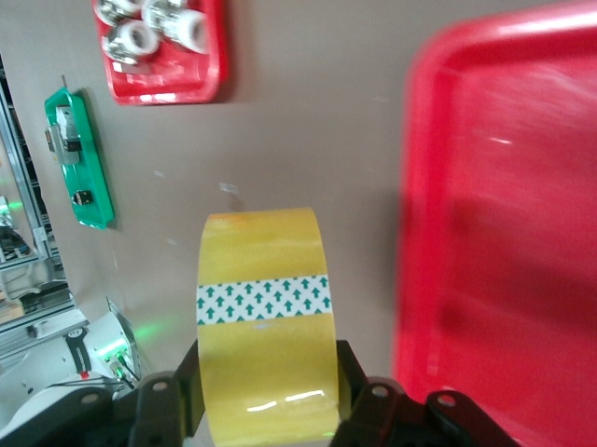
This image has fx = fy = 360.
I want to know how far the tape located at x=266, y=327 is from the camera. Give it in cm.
13.3 centimetres
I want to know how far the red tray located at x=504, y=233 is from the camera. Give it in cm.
25.5 centimetres
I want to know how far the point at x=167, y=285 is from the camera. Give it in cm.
74.8 centimetres
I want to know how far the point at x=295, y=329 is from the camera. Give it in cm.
13.3 centimetres
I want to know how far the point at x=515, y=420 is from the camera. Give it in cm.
28.7 centimetres
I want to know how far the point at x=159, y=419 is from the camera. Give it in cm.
9.6 centimetres
